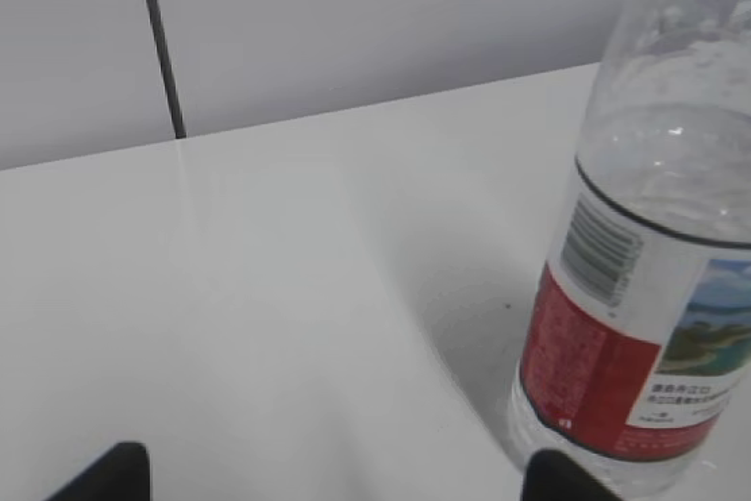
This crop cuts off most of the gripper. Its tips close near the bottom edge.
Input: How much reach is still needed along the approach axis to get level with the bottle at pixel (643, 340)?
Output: Something like 5.6 cm.
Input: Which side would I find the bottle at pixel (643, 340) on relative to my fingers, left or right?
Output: Easy: right.
